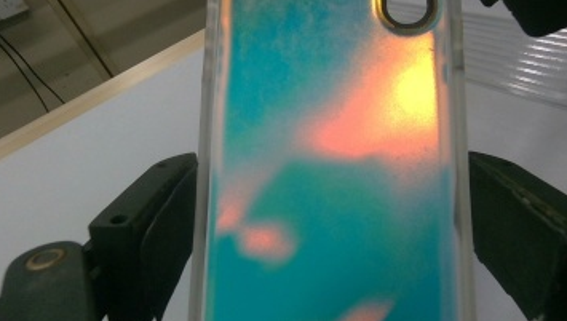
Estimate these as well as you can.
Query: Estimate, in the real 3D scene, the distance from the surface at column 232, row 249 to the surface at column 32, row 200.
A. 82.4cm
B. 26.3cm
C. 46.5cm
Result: B
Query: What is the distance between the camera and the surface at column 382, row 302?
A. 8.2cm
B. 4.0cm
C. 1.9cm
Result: A
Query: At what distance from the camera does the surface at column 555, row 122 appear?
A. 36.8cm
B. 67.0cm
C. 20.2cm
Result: C
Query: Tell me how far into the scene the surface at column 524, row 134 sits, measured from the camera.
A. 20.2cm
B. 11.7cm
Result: A
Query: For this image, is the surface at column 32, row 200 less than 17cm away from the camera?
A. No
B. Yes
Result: A
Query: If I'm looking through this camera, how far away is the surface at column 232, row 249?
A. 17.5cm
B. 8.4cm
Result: B
